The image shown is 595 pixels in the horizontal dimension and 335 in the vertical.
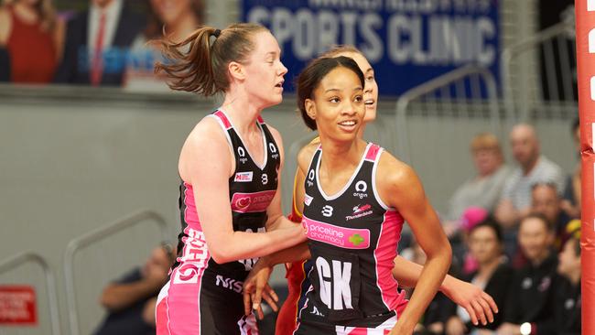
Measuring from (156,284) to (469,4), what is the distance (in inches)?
247

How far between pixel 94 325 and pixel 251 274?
38.9 ft

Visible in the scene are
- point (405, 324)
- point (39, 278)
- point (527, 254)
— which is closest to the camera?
point (405, 324)

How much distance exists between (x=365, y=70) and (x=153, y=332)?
29.9ft

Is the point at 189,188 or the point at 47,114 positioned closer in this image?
the point at 189,188

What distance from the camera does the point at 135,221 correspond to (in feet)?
69.2

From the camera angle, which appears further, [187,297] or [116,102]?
[116,102]

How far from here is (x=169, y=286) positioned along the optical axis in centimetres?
932

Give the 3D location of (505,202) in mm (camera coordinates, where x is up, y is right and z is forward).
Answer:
(-306, 1811, 19453)

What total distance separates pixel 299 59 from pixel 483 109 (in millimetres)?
1956

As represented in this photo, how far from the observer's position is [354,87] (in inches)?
345

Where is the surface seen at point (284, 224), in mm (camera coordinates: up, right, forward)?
(-247, -57, 9641)

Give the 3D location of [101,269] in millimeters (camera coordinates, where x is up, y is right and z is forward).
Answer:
(-964, -1854, 21125)

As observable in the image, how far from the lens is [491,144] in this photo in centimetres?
1969

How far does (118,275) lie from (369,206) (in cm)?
1278

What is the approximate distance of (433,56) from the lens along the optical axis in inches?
926

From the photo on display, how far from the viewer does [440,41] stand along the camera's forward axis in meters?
23.5

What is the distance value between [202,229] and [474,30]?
14950 mm

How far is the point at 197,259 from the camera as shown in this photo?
366 inches

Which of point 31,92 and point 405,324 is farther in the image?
point 31,92

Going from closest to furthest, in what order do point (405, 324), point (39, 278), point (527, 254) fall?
1. point (405, 324)
2. point (527, 254)
3. point (39, 278)

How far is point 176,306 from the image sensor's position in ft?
30.0

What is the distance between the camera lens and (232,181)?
9.17 meters
